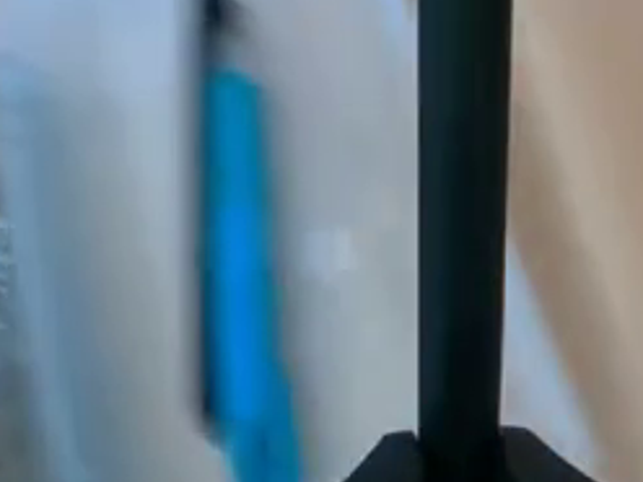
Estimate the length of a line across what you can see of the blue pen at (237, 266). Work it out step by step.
Real span ≈ 2.0 cm
Endpoints: (201, 271), (273, 263)
Apparent span = √((273 − 201)² + (271 − 263)²) = 72 px
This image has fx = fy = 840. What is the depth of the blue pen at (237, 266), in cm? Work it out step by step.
Depth = focal length × real span ÷ apparent span = 840 × 2.0 ÷ 72 = 23.3 cm
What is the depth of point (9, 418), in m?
0.29
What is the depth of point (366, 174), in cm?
21.9
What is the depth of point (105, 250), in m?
0.26
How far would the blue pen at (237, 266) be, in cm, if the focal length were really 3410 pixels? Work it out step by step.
Depth = focal length × real span ÷ apparent span = 3410 × 2.0 ÷ 72 = 94.7 cm
